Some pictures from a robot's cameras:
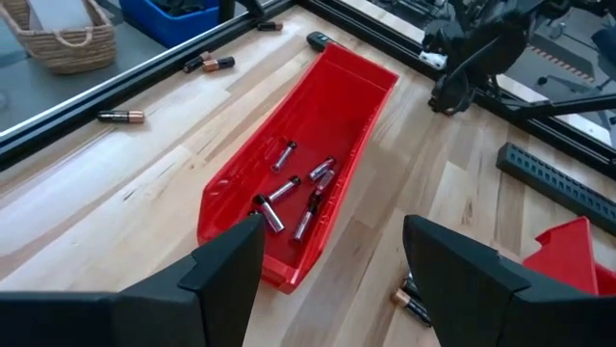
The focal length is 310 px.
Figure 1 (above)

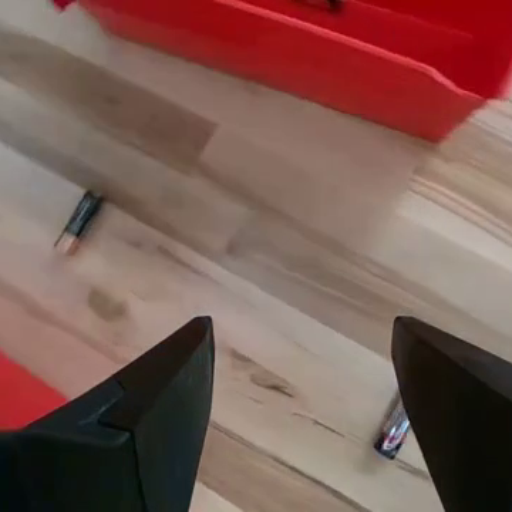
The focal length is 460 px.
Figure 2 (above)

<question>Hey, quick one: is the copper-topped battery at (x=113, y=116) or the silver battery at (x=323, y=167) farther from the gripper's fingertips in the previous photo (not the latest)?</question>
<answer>the copper-topped battery</answer>
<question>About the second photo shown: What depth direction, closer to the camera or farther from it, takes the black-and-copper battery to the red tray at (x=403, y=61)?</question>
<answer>closer</answer>
